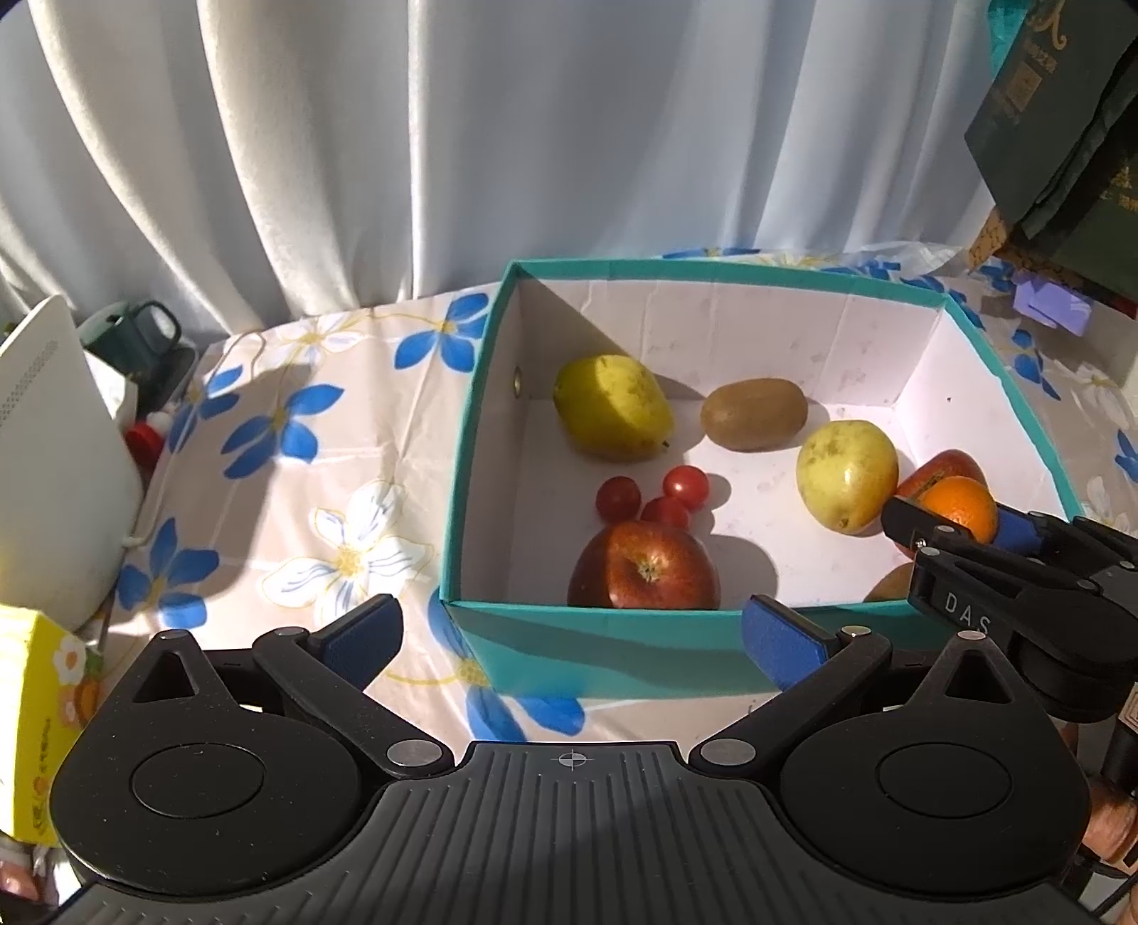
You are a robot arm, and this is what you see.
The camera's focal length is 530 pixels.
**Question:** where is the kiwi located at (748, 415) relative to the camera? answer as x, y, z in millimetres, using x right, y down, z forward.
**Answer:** (108, -33, 308)

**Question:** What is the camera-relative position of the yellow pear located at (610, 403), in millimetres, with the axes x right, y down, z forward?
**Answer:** (23, -37, 293)

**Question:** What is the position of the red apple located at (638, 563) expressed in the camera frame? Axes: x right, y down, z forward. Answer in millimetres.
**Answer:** (29, 40, 223)

